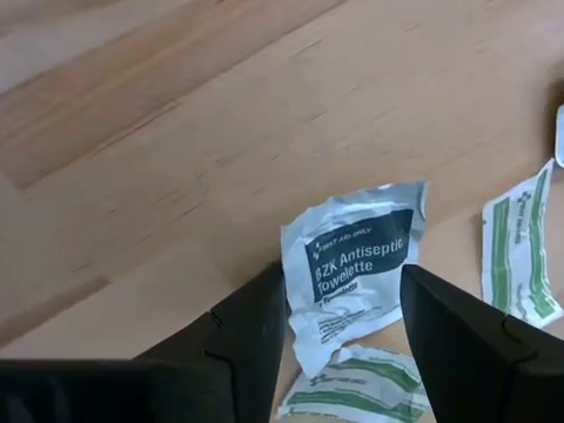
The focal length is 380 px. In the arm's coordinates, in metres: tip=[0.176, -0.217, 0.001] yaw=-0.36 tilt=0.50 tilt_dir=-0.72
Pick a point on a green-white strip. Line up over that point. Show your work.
Green-white strip: pixel (517, 240)
Going straight down, the gripper lands at: (343, 280)
Offset right in the picture ≈ 0.070 m
Offset up in the picture ≈ -0.004 m
Picture right, in the arm's axes = (cos(yaw), sin(yaw)) = (cos(-0.36), sin(-0.36)) = (0.936, -0.352)
Picture up, in the arm's axes = (-sin(yaw), cos(yaw)) = (0.352, 0.936)
Move = offset right × picture right + offset up × picture up = 0.070 × (0.936, -0.352) + (-0.004) × (0.352, 0.936) = (0.064, -0.028) m
Goal = tip + move = (0.176, -0.217) + (0.064, -0.028) = (0.240, -0.245) m
Length of the move = √(0.064² + (-0.028)²) = 0.070 m
Lined up to begin with (within 0.02 m)? 0.070 ≥ 0.02, so no
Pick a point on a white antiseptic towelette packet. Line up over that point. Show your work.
White antiseptic towelette packet: pixel (355, 269)
Going straight down, the gripper lands at: (343, 280)
Offset right in the picture ≈ 0.000 m
Offset up in the picture ≈ 0.009 m
Picture right, in the arm's axes = (cos(yaw), sin(yaw)) = (cos(-0.36), sin(-0.36)) = (0.936, -0.352)
Picture up, in the arm's axes = (-sin(yaw), cos(yaw)) = (0.352, 0.936)
Move = offset right × picture right + offset up × picture up = 0.000 × (0.936, -0.352) + 0.009 × (0.352, 0.936) = (0.003, 0.008) m
Goal = tip + move = (0.176, -0.217) + (0.003, 0.008) = (0.179, -0.209) m
Length of the move = √(0.003² + 0.008²) = 0.009 m
Lined up to begin with (within 0.02 m)? 0.009 < 0.02, so yes
